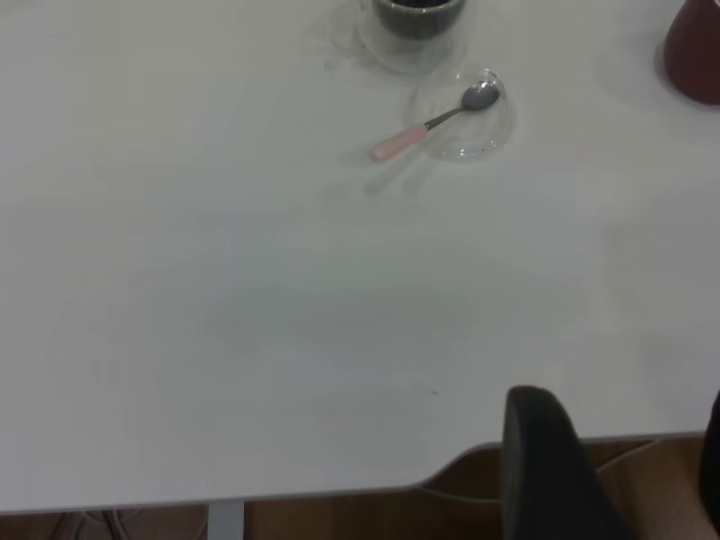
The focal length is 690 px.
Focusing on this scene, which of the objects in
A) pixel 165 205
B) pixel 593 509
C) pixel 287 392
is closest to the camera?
pixel 593 509

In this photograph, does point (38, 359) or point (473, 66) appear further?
point (473, 66)

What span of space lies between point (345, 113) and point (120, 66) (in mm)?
199

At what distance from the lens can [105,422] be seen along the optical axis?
18.37 inches

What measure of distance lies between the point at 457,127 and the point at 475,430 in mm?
247

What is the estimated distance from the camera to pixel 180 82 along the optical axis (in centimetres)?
58.7

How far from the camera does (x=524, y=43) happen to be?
602 millimetres

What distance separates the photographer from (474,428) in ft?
1.521

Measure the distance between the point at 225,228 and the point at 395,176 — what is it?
0.139 meters

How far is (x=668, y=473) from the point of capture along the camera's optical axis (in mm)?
1164

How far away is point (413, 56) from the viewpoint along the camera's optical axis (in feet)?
1.942

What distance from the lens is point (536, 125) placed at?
22.24 inches

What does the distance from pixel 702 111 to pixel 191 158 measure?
416 millimetres

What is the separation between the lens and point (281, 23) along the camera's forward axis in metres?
0.614

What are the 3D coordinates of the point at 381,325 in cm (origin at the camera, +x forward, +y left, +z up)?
(49.4, -1.0, -3.4)

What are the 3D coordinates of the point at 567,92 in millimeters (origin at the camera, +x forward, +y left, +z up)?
(578, -167, 155)

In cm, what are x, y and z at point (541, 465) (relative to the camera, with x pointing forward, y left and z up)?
(9.5, -2.4, -2.6)

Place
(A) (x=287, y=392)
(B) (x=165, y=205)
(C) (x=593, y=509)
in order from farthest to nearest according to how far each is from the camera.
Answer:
(B) (x=165, y=205) > (A) (x=287, y=392) > (C) (x=593, y=509)

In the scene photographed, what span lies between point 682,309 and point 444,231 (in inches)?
7.02

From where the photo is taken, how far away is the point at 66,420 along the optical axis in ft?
1.534

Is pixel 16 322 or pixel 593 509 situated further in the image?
pixel 16 322

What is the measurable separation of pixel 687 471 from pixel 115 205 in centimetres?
103.6

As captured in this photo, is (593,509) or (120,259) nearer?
(593,509)
